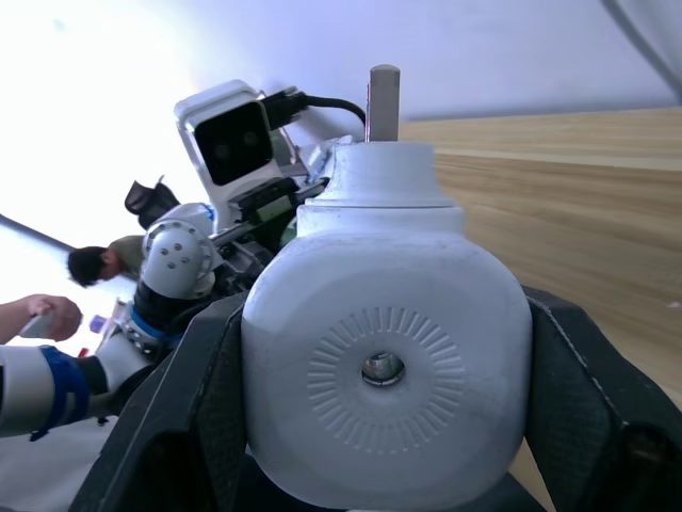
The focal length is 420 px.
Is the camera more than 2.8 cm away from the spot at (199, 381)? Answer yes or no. Yes
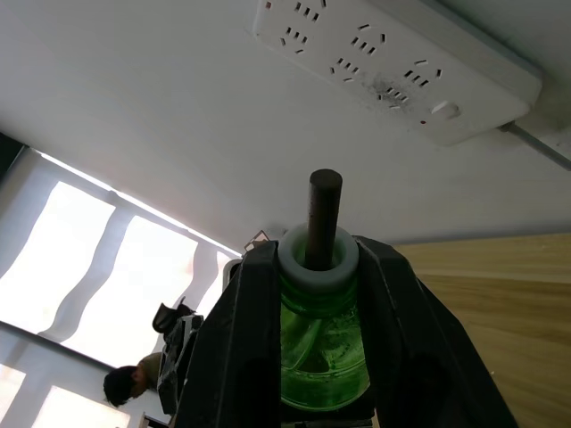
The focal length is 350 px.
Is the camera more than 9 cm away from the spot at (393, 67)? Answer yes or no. Yes
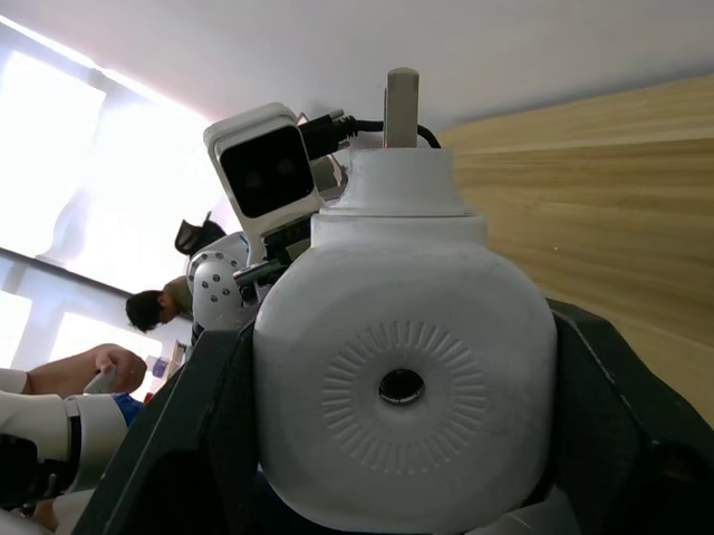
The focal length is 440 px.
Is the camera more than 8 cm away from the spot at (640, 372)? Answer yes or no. No
